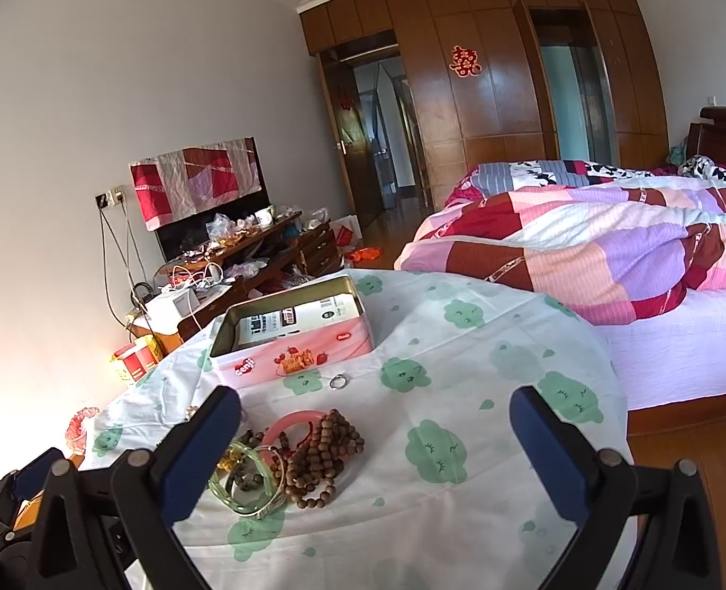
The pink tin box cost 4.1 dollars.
(1) What's the length of the vector from the bed at (620,252) to point (242,164)? Round it.
Solution: 1.99 m
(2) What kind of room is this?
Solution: A bedroom
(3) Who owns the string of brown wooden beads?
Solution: Can't tell from the photo.
(4) Estimate how far from the lens point (322,119) is. Round it.
Solution: 2.94 m
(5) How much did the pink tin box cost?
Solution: 4.1 dollars
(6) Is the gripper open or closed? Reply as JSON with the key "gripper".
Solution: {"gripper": "open"}
(7) quick q: point (489,155) under 5 m from the cam?
Solution: yes
(8) Point (380,24) and the bed at (620,252): which of them is farther from the lens?
Solution: point (380,24)
